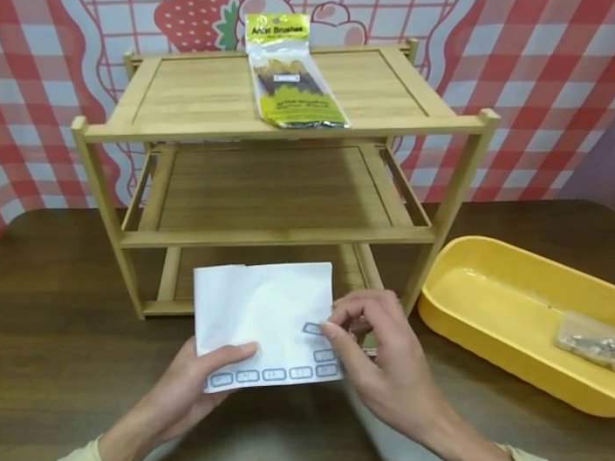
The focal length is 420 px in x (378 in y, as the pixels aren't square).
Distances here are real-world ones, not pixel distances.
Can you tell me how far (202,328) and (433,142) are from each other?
48.6 centimetres

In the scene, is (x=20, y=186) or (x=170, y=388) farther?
(x=20, y=186)

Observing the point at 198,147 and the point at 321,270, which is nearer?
the point at 321,270

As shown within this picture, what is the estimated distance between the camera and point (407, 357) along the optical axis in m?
0.35

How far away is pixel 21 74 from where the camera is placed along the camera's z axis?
19.44 inches

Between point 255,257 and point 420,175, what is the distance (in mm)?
295

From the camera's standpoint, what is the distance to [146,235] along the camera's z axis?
43.8 cm

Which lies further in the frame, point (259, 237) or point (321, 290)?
point (259, 237)

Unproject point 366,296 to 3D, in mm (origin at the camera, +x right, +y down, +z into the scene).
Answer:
(51, 65, 396)

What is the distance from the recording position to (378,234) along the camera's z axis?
18.65 inches

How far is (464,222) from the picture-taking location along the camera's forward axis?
30.42 inches

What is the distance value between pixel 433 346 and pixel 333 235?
21.0 cm

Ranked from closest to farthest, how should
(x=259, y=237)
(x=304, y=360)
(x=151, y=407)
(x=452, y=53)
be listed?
(x=151, y=407)
(x=304, y=360)
(x=259, y=237)
(x=452, y=53)

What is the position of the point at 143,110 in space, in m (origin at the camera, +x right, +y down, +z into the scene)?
(-0.151, -0.123, 0.370)

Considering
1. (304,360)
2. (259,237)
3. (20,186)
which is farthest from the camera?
(20,186)

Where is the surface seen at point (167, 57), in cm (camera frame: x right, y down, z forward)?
(-16.8, -23.2, 48.7)

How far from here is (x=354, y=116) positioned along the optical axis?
0.38 metres

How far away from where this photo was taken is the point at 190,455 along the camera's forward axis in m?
0.41

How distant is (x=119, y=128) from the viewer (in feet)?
1.11

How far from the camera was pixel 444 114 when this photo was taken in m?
0.39

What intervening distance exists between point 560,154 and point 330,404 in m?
0.55

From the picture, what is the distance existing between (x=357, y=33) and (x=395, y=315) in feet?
1.20

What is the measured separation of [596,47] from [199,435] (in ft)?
2.31
